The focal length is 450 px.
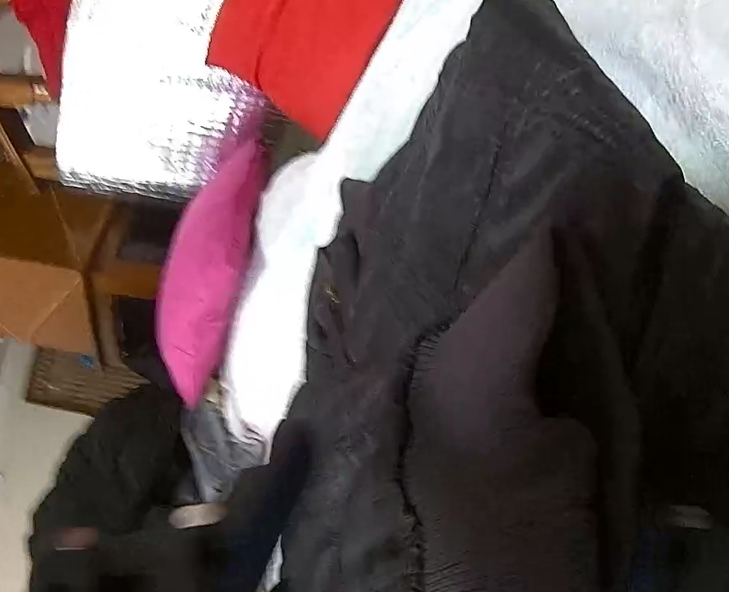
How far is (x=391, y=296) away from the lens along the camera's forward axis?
0.25m

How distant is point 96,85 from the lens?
0.78m

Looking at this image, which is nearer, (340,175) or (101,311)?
(340,175)

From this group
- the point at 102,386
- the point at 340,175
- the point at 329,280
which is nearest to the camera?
the point at 329,280

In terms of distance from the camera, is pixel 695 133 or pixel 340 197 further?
pixel 340 197

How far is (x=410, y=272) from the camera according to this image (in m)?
0.23

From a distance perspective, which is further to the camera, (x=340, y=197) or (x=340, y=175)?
(x=340, y=175)

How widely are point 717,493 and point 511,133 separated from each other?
12.9 cm

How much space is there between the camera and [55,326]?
3.475 feet

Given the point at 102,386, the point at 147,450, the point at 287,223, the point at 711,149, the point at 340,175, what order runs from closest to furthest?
1. the point at 711,149
2. the point at 340,175
3. the point at 287,223
4. the point at 147,450
5. the point at 102,386

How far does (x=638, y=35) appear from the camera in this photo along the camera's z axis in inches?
5.51

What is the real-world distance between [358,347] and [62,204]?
110.0cm

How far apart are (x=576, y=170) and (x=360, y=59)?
0.54 meters

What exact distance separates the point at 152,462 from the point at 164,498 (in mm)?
78

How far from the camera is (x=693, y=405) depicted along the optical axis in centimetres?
8.2

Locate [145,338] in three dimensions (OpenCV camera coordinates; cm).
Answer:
(-58.2, 10.8, 109.6)

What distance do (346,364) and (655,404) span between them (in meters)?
0.27

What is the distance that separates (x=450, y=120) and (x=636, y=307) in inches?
4.67

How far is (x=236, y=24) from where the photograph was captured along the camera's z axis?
0.68 meters

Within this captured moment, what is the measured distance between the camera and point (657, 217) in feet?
0.30

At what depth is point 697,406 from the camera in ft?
0.27

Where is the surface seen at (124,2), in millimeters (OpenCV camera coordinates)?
(-492, -558, 654)

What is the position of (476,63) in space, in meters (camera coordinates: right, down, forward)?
(0.042, -0.093, 0.160)
